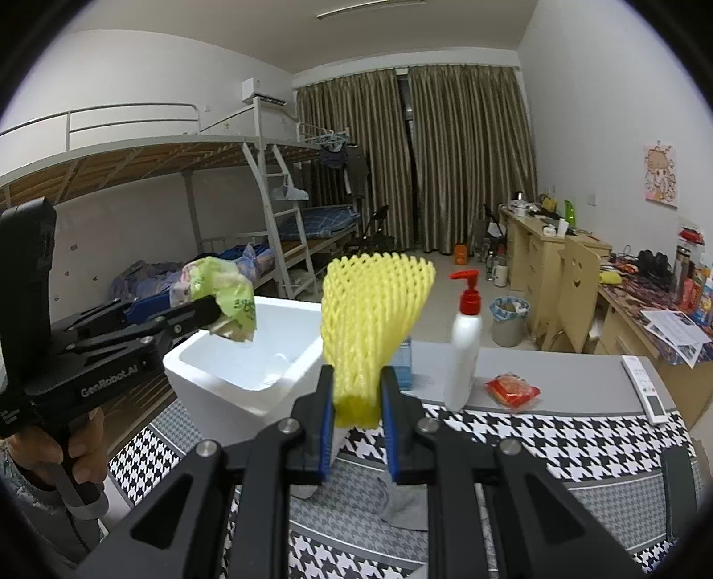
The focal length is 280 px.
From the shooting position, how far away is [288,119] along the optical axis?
3.345 meters

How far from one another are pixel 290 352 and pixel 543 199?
9.741 feet

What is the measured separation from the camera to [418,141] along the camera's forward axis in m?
3.124

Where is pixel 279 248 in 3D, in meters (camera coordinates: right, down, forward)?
(-0.543, -0.382, 1.833)

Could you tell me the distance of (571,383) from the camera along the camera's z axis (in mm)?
346

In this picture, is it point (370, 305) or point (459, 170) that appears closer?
point (370, 305)

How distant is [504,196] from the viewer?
3.037m

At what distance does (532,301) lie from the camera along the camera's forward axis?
165.3 centimetres

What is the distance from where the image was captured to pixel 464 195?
3.283 meters

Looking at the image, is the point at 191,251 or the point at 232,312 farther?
the point at 191,251

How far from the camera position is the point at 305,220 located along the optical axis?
135.68 inches

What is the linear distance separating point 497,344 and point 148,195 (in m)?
3.012

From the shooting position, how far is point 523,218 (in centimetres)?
202.3

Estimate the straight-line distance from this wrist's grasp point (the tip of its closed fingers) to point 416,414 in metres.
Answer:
0.048

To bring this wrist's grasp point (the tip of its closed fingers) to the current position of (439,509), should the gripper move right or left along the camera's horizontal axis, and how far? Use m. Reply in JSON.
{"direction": "right", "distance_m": 0.017}

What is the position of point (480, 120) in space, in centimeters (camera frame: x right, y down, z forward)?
(160.4, -237.5, 269.3)

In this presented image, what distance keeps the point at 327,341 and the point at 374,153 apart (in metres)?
3.876

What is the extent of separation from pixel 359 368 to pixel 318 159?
4.153m

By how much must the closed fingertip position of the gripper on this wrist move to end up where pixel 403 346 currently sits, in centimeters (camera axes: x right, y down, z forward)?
(6.4, 2.5, 25.0)

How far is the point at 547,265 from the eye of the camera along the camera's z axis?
1.399 m

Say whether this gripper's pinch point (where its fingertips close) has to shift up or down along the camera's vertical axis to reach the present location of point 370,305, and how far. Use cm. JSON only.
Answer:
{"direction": "up", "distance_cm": 3.5}

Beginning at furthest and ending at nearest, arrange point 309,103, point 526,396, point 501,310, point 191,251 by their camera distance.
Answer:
point 309,103 > point 191,251 > point 501,310 > point 526,396

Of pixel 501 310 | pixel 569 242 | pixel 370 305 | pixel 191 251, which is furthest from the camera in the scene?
pixel 191 251

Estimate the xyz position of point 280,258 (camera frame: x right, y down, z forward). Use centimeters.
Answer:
(-53.6, -31.6, 186.3)

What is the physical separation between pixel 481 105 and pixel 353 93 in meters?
1.775

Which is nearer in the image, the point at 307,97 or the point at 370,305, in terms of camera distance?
the point at 370,305

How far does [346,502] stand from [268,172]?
11.884 ft
